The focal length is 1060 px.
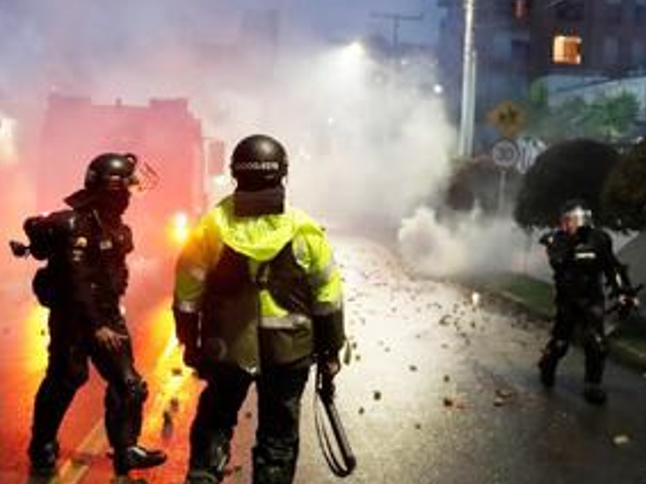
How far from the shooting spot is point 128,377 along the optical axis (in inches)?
238

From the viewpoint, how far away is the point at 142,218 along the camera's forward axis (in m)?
19.7

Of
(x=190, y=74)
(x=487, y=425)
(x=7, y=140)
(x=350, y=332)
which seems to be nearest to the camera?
(x=487, y=425)

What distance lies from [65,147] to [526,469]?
13860 mm

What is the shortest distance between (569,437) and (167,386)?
324cm

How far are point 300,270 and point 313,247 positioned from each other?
13cm

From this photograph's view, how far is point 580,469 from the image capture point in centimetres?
703

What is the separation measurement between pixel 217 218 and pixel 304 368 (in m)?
0.83

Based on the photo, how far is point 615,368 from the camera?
11416 mm

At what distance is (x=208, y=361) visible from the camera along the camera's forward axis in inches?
199

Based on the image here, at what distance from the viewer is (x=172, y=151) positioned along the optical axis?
780 inches

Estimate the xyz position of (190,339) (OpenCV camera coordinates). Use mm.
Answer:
(-632, 461, 5067)

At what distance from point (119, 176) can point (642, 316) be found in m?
11.1

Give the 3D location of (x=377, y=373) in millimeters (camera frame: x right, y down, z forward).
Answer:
(518, 1250, 10259)

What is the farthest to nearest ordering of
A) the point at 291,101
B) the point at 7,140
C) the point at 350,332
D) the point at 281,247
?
1. the point at 291,101
2. the point at 7,140
3. the point at 350,332
4. the point at 281,247

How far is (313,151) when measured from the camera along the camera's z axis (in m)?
66.0

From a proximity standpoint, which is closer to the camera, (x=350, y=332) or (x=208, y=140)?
(x=350, y=332)

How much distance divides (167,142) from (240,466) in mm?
13956

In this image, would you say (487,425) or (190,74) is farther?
(190,74)

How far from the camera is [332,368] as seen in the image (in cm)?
519

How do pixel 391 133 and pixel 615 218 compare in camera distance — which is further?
pixel 391 133

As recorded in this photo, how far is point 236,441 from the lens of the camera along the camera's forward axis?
734cm

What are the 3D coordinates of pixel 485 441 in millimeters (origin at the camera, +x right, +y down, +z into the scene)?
(1140, 1408, 7646)
